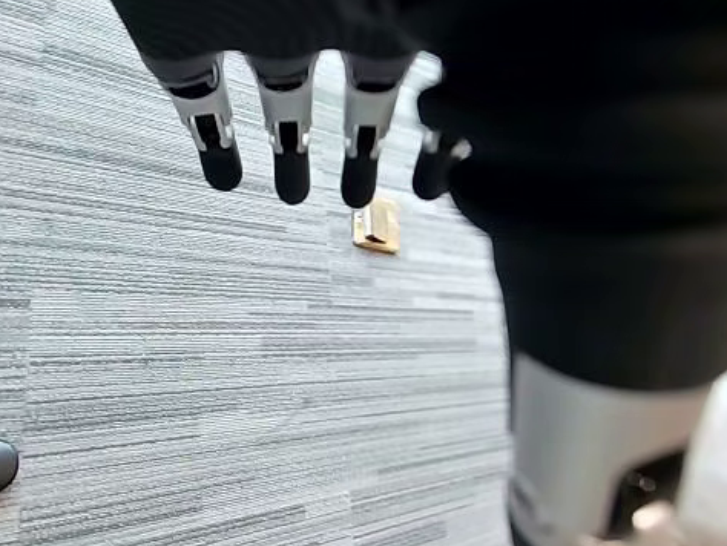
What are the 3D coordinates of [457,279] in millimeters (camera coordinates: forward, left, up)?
(995, -196, -15)

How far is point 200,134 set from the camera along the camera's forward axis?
150 millimetres

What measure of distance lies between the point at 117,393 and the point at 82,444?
65 millimetres

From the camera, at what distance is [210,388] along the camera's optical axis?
658mm

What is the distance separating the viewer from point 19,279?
0.548 m

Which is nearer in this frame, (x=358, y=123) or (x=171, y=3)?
(x=171, y=3)

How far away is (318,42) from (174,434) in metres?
0.638

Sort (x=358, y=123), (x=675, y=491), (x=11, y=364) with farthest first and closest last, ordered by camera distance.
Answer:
(x=11, y=364), (x=358, y=123), (x=675, y=491)

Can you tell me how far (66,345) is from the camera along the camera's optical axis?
1.851ft

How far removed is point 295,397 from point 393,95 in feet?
2.156

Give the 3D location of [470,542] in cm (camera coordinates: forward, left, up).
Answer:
(89.8, -19.9, -50.4)

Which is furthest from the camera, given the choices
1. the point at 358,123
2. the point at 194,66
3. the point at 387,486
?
the point at 387,486

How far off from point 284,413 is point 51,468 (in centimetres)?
29.3

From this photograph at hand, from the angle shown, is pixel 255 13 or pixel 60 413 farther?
pixel 60 413

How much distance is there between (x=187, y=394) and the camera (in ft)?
2.094

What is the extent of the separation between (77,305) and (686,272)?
650 millimetres

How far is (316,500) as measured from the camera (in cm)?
72.5

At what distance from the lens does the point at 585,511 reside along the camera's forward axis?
0.065 m

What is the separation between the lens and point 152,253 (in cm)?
63.8

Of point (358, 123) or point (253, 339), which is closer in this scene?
point (358, 123)

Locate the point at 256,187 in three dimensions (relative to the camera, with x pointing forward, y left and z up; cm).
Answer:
(74.7, 16.6, 13.2)

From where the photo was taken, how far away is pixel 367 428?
0.799 metres

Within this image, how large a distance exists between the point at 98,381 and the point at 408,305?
0.521 meters
